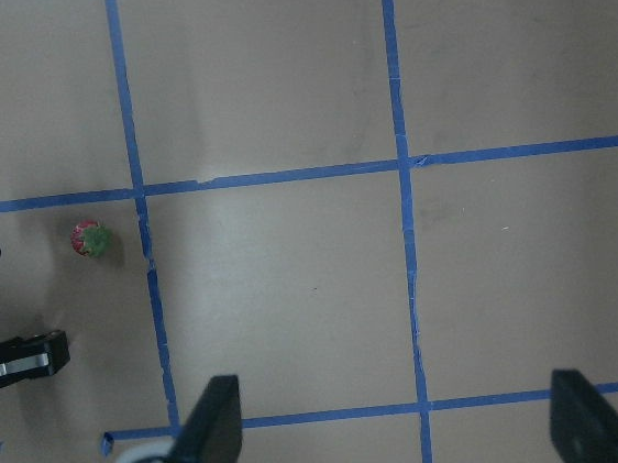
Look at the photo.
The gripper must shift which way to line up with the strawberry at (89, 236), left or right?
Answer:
Easy: left.
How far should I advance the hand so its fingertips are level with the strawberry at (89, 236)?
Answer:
I'd say 28.6cm.
